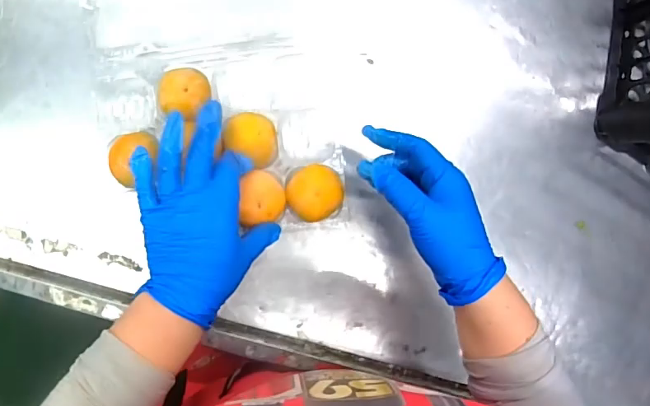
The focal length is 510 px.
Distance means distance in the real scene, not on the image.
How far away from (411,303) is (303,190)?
6.75 inches

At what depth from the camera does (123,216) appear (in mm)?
463

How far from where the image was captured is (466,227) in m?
0.380

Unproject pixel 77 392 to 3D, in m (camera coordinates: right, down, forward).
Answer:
(-0.178, 0.137, 0.319)

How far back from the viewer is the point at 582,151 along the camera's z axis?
531 mm

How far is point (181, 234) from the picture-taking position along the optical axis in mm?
380

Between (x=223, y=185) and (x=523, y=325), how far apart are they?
255mm

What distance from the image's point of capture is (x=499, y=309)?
1.166 ft

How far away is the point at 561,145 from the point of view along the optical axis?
528mm

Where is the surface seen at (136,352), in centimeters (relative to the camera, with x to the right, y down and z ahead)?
(-13.4, 10.7, 33.5)

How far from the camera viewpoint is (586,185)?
53.2 centimetres

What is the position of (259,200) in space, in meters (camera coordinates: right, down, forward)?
(-0.057, -0.002, 0.441)

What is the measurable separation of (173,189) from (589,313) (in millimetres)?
474

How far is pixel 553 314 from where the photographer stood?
525 mm

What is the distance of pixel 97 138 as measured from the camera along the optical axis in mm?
461
